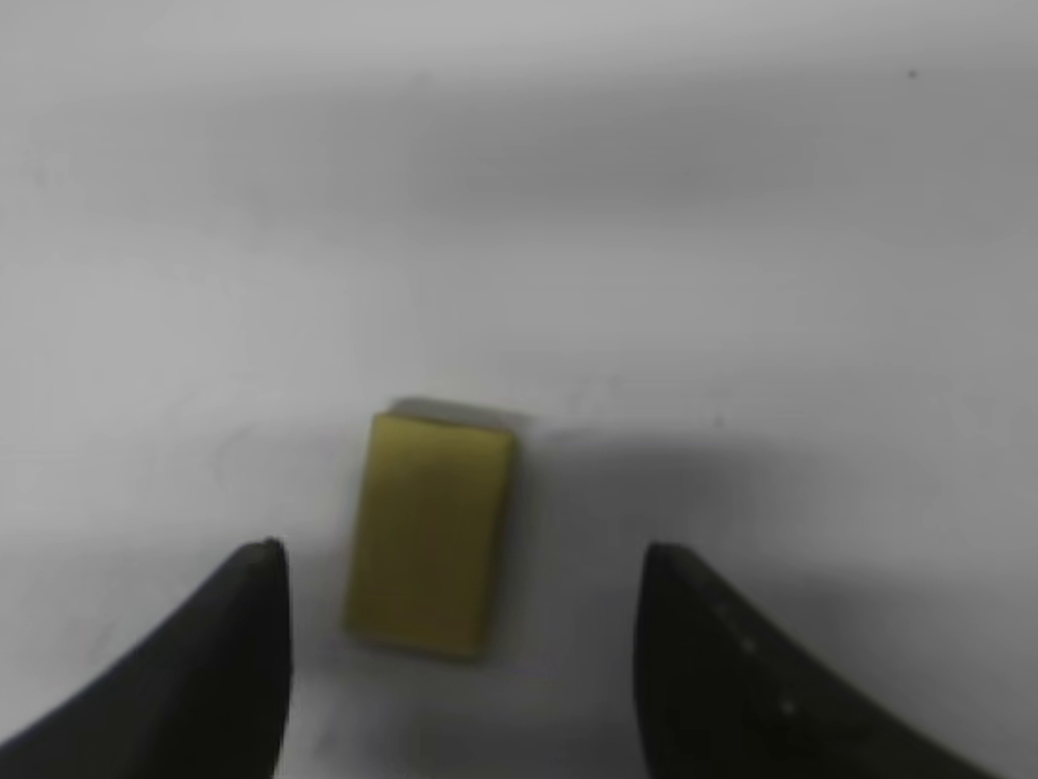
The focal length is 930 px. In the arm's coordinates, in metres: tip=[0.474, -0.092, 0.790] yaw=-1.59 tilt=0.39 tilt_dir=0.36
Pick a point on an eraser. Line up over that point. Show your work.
Eraser: at (430, 534)
Spot straight below the gripper: (468, 585)
Gap right in the picture ~ -0.005 m
Gap up in the picture ~ 0.007 m
Picture right, in the arm's axes = (cos(yaw), sin(yaw)) = (cos(-1.59), sin(-1.59)) = (-0.019, -1.000)
Picture up, in the arm's axes = (-sin(yaw), cos(yaw)) = (1.000, -0.019)
Move = gap right * picture right + gap up * picture up = -0.005 * (-0.019, -1.000) + 0.007 * (1.000, -0.019) = (0.007, 0.005) m
Target = tip + move = (0.474, -0.092) + (0.007, 0.005) = (0.481, -0.087) m
Length of the move = sqrt(0.007**2 + 0.005**2) = 0.009 m
Already lined up (within 0.02 m)? 0.009 < 0.02, so yes
